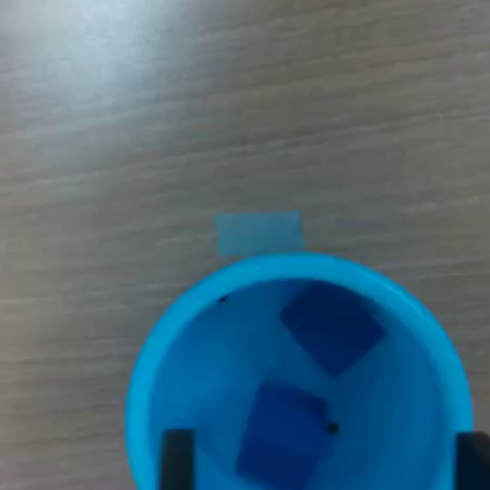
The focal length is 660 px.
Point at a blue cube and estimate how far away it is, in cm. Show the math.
Position in the image: (329, 320)
Endpoints: (305, 292), (363, 356)
Size in the image = sqrt((363 - 305)^2 + (356 - 292)^2) = 86 px
Real size: about 3.2 cm
Distance from the camera = focal length * real size / size in the image = 660 * 3.2 / 86 = 24.6 cm
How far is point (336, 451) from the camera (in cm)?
25.3
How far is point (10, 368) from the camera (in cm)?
27.3
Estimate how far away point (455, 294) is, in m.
0.26
